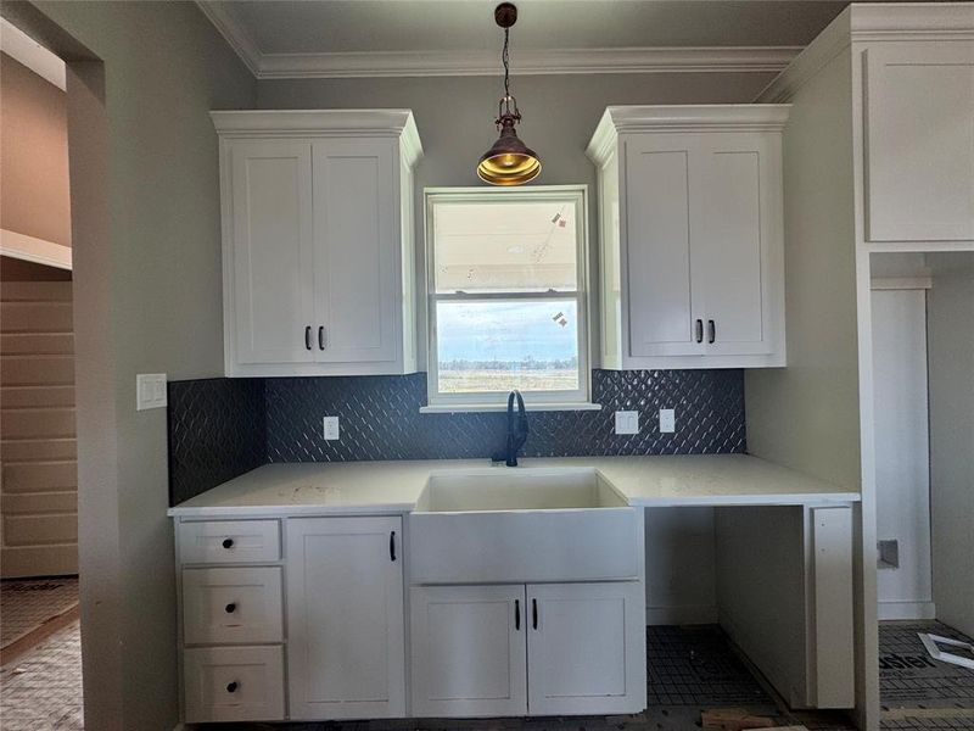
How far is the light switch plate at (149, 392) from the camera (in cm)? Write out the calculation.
Edge pixels: (151, 373), (151, 409)
True span ≈ 12.1 cm
Apparent span = 409 − 373 = 36 px
Focal length ≈ 480 px
Depth = focal length × true span ÷ apparent span = 480 × 12.1 ÷ 36 = 161.3 cm
